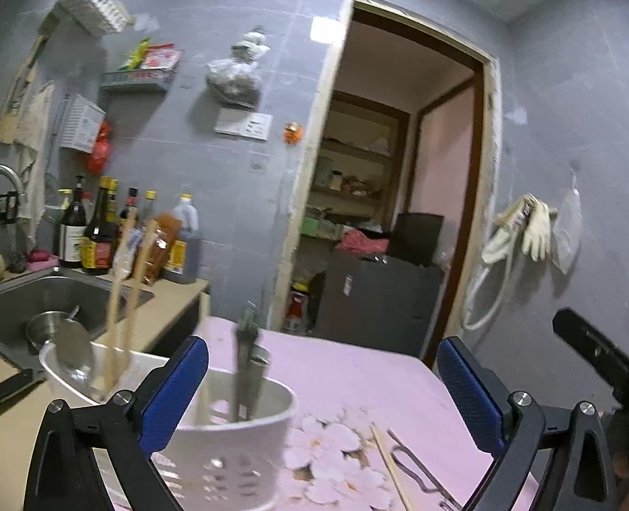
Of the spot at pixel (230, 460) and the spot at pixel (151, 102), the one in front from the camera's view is the spot at pixel (230, 460).
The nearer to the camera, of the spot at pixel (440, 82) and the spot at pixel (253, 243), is the spot at pixel (253, 243).
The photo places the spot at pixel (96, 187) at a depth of 71 cm.
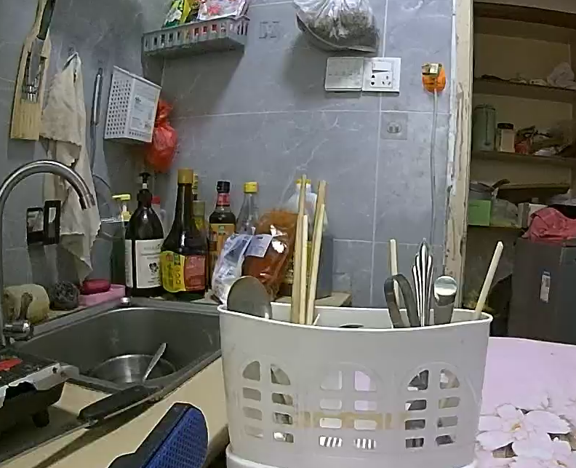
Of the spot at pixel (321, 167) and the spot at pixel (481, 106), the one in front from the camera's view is the spot at pixel (321, 167).
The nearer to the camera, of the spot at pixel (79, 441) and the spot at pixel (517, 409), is the spot at pixel (79, 441).
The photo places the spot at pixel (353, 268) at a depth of 100 cm.
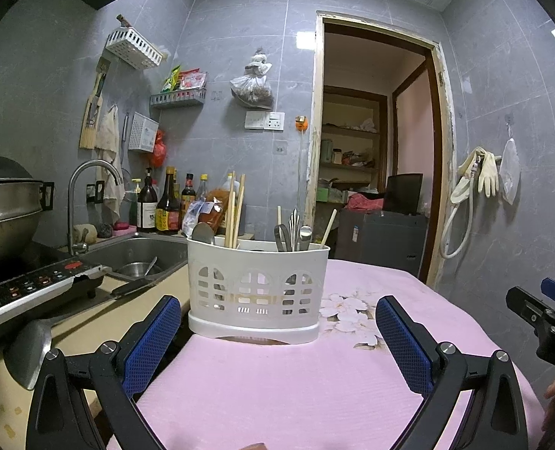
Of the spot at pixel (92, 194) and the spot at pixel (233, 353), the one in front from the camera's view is the spot at pixel (233, 353).
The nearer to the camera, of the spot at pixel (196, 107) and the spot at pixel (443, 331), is the spot at pixel (443, 331).
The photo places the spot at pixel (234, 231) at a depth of 33 cm.
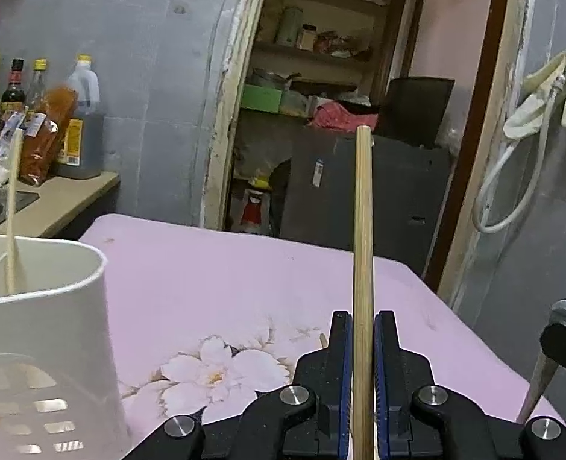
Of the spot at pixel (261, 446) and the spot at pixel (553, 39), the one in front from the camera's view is the spot at pixel (261, 446).
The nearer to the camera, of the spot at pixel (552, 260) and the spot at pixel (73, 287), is the spot at pixel (73, 287).
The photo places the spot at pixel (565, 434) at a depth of 5 cm.
